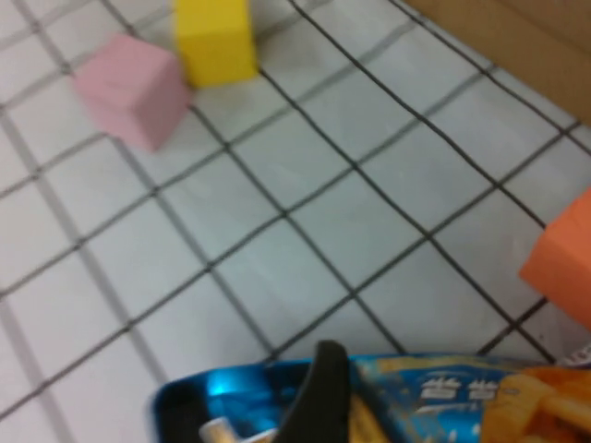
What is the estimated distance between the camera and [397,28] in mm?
297

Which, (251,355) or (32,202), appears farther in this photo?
(32,202)

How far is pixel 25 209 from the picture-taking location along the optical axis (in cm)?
26.4

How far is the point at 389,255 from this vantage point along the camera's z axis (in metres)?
0.238

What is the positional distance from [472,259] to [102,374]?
157 millimetres

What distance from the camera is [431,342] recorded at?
0.219 metres

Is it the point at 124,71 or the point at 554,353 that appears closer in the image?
the point at 554,353

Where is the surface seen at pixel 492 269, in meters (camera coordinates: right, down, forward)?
(0.081, 0.015, 0.231)

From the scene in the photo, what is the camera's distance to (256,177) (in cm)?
26.2

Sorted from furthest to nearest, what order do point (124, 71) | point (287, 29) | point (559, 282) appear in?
1. point (287, 29)
2. point (124, 71)
3. point (559, 282)

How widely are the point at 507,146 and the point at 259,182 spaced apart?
0.376 ft

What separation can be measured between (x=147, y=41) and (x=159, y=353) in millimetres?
175

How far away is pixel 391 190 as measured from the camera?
9.95 inches

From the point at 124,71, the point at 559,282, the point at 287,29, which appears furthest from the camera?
the point at 287,29

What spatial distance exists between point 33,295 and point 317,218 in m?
0.127

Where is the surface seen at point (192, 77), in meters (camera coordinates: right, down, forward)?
(-0.051, -0.079, 0.282)

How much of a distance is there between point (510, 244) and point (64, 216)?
198 mm

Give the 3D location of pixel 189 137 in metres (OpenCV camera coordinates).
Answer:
(-0.051, -0.047, 0.276)

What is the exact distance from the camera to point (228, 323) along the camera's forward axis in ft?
0.753

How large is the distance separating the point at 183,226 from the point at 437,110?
0.436ft

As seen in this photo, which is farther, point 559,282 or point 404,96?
point 404,96

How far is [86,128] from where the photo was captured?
28.3cm

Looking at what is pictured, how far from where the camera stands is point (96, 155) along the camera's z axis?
27.5 centimetres
